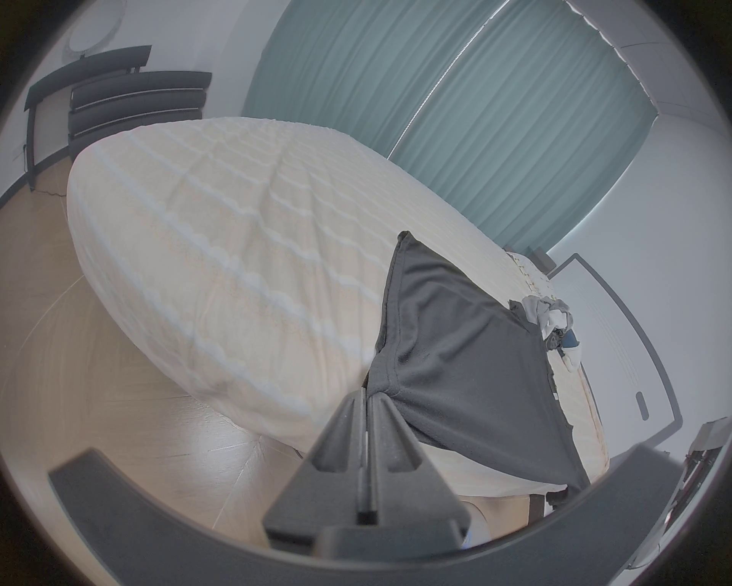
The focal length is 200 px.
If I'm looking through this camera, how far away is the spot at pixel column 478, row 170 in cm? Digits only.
128.5
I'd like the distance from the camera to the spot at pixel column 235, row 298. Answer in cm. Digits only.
16.0
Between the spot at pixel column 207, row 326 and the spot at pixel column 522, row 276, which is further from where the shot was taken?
spot at pixel column 522, row 276
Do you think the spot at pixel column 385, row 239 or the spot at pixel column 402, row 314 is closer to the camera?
spot at pixel column 402, row 314
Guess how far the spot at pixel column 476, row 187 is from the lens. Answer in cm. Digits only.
137.5
